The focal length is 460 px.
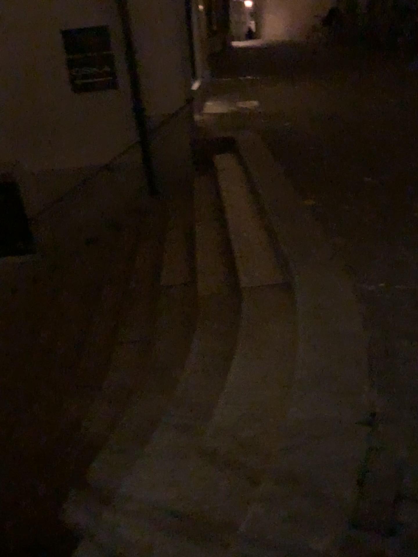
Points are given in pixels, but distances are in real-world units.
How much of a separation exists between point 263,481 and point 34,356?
338 centimetres

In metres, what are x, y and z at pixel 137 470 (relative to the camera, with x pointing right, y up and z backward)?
(-0.32, -0.90, -2.09)

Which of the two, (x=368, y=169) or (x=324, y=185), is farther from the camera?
(x=368, y=169)

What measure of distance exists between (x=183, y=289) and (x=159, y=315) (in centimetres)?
29

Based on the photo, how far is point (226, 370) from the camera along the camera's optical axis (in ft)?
8.33

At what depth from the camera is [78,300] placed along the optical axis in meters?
4.82

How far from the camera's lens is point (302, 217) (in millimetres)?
3541

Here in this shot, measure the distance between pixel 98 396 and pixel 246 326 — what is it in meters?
1.17

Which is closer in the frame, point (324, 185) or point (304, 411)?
point (304, 411)

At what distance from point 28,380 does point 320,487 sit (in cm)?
326

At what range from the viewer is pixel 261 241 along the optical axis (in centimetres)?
358

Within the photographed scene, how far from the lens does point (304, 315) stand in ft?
7.73

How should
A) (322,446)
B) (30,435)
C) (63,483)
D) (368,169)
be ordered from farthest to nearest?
(368,169)
(30,435)
(63,483)
(322,446)

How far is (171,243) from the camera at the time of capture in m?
4.66

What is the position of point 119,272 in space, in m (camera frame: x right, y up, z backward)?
(-0.92, 0.00, -4.82)

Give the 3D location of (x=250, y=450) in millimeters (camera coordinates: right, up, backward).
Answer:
(169, -711, -1840)

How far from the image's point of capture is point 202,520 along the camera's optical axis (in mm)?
1628

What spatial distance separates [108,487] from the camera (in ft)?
6.90

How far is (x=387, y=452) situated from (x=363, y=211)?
91.4 inches

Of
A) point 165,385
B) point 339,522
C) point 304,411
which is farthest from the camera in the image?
point 165,385

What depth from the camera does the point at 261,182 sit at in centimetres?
442

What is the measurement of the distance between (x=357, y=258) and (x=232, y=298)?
88 centimetres

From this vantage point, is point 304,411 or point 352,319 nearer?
point 304,411
